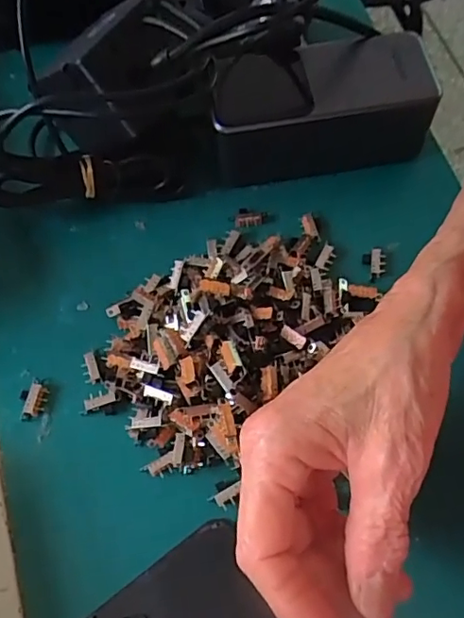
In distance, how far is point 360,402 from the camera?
0.19 m

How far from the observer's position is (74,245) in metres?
0.34

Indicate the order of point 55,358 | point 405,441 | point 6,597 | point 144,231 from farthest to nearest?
point 144,231 > point 55,358 > point 6,597 > point 405,441

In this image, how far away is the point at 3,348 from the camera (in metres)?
0.31

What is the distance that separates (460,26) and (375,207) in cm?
143.8

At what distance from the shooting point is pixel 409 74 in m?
0.32

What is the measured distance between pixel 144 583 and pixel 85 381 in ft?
0.35

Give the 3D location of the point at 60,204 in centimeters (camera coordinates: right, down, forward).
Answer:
(-10.1, -6.1, 33.9)

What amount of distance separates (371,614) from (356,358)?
90 mm

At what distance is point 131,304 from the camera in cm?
30.7

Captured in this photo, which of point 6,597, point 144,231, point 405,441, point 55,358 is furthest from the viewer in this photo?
point 144,231

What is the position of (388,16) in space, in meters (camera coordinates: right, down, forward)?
(0.248, -0.458, 0.905)

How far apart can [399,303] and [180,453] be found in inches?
5.03

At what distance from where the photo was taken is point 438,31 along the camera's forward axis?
1.49 meters

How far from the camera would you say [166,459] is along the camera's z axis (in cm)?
27.0

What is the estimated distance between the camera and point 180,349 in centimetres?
27.2

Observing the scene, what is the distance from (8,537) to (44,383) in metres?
0.08

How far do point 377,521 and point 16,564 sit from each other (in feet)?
0.59

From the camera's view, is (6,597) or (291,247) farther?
(291,247)

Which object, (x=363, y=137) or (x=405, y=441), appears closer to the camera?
(x=405, y=441)

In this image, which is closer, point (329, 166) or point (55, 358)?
point (55, 358)

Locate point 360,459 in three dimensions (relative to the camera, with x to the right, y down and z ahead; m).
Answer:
(0.045, 0.053, 0.186)

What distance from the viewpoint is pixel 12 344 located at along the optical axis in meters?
0.31
